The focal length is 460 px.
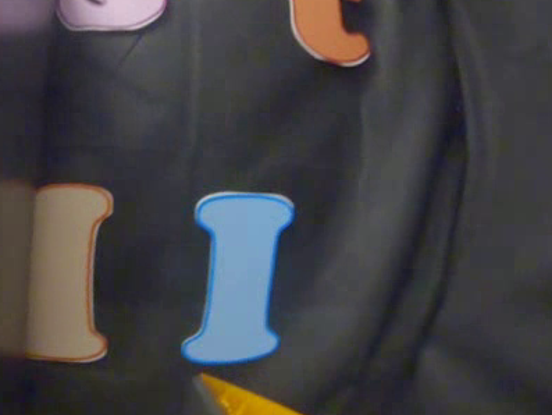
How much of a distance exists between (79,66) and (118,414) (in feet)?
2.17

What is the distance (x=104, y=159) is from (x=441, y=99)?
63.6cm

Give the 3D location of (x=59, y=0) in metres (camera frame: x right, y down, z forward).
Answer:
(-0.326, -0.401, 0.607)

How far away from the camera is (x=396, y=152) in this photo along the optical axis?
2.555 feet

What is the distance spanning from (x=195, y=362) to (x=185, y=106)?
1.529 feet

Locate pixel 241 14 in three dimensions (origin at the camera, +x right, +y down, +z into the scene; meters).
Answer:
(-0.032, -0.370, 0.711)

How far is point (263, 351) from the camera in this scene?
72.4 cm

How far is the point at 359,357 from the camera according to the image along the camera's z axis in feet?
2.52

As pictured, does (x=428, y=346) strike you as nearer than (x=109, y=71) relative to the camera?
No

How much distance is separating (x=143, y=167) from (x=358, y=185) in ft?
1.19

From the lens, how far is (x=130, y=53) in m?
0.65

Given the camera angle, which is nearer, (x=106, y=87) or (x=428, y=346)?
(x=106, y=87)

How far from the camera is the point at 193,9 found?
2.248 feet

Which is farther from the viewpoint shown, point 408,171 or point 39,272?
point 408,171

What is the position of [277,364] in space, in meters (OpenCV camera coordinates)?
(0.022, 0.297, 0.732)

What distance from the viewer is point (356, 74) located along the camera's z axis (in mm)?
774

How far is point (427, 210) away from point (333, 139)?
23.2 cm

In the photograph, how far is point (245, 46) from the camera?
70.9cm

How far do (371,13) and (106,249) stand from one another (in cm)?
69.8

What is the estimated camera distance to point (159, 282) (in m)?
0.66

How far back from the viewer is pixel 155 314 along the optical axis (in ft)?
2.17
